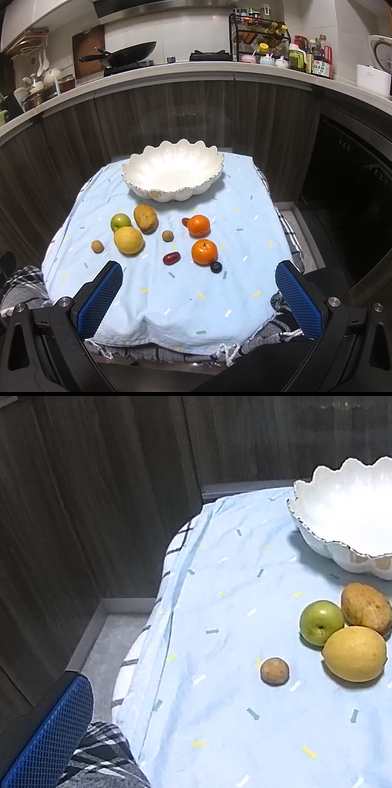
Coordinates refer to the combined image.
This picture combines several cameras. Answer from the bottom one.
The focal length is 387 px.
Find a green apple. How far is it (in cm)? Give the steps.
Pixel: (322, 622)
Edges: (302, 639), (336, 605)
Size in pixels = sqrt((336 - 302)^2 + (639 - 605)^2) = 48 px
Real size ≈ 4.9 cm
Distance from the camera = focal length * real size / size in pixels = 387 * 4.9 / 48 = 39.5 cm
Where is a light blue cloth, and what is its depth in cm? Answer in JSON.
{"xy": [294, 741], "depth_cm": 31.0}
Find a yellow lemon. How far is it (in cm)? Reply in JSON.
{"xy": [354, 653], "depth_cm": 33.2}
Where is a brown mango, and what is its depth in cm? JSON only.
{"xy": [367, 606], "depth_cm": 39.8}
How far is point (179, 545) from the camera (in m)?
0.588
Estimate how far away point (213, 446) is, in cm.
80.5
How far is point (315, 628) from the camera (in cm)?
38.2
